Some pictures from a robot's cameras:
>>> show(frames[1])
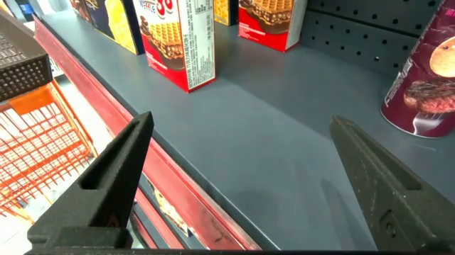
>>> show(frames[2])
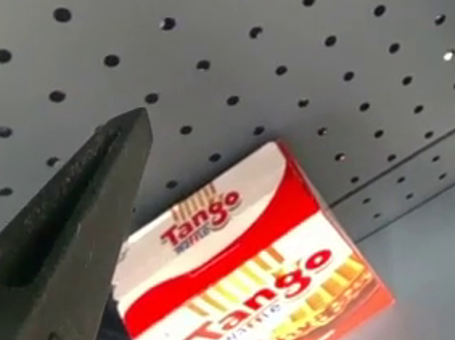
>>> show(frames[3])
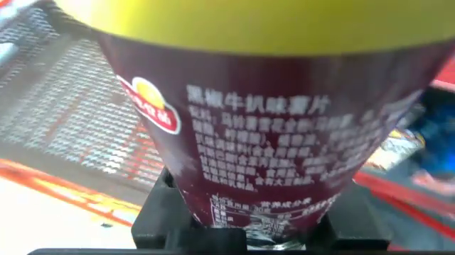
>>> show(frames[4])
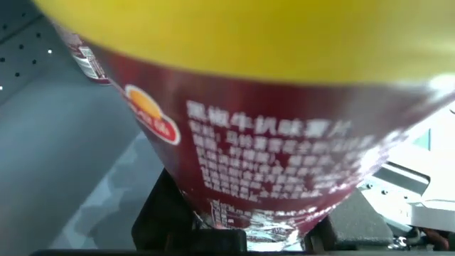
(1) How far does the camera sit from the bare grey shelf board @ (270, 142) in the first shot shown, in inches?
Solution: 8.8
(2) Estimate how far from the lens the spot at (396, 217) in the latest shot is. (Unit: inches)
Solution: 14.7
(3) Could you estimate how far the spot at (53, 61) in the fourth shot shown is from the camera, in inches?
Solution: 12.3
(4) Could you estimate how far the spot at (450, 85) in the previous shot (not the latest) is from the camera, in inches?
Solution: 14.2
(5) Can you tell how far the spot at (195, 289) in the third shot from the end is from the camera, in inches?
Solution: 9.1
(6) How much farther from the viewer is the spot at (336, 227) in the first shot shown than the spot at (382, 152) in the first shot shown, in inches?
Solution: 2.9
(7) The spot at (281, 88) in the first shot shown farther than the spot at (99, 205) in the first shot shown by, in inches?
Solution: 8.5
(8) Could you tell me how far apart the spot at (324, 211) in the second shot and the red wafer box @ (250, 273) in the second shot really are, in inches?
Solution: 1.7
